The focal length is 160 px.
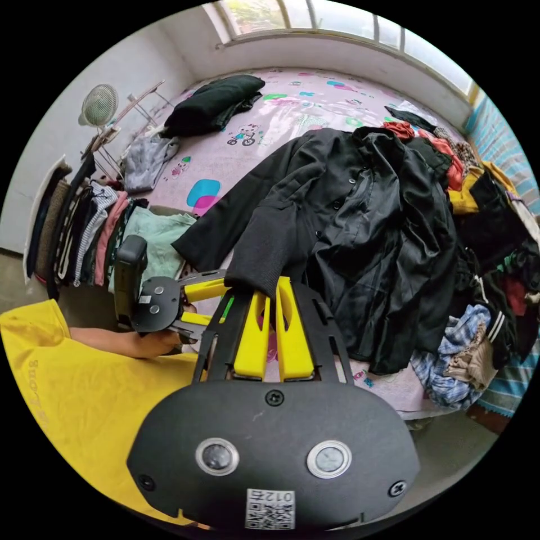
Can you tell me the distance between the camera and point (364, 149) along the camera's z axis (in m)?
0.388

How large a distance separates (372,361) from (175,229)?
698mm

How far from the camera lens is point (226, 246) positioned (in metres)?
0.447

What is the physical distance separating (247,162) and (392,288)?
0.641m

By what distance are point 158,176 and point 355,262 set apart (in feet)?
3.099

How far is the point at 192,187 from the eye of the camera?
537 millimetres

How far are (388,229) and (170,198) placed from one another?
0.817 meters

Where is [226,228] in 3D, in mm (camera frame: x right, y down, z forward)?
(-133, -141, 448)

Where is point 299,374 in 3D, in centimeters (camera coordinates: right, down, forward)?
(1.1, 4.1, 5.8)

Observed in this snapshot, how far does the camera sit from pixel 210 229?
44.6 centimetres

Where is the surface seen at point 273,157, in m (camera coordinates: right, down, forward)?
(0.004, -0.383, 0.433)

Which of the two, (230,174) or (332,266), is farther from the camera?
(230,174)

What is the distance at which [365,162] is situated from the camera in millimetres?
400

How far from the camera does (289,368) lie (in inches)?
2.33

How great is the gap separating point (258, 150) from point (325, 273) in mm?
548

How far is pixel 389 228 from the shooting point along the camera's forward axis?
37.1 cm

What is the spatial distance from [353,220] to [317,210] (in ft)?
0.350

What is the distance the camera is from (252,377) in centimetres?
5.8

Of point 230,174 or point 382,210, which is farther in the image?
point 230,174

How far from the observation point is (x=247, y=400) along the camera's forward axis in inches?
1.68
